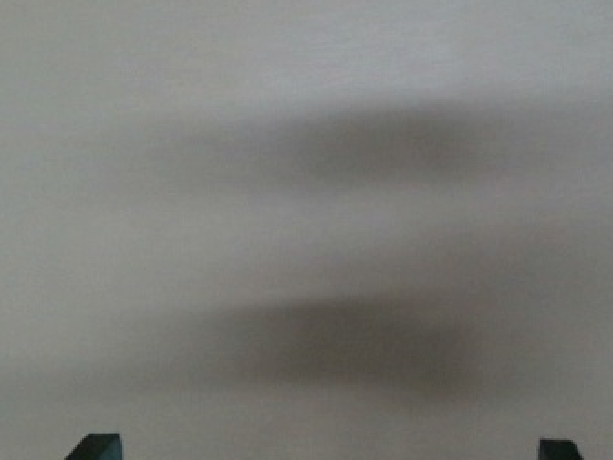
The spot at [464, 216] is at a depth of 26.7 centimeters.
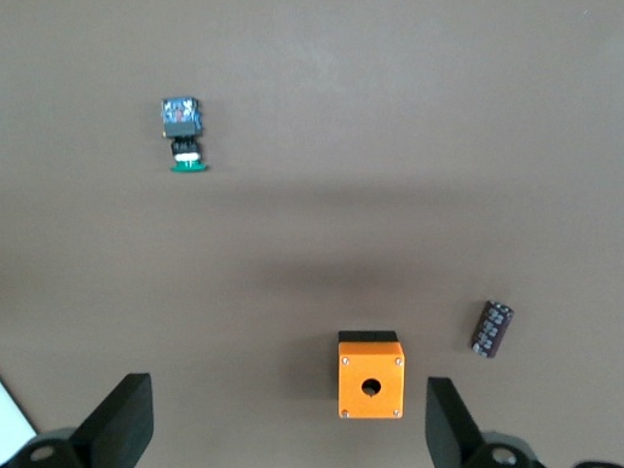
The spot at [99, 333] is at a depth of 58.8 centimeters.
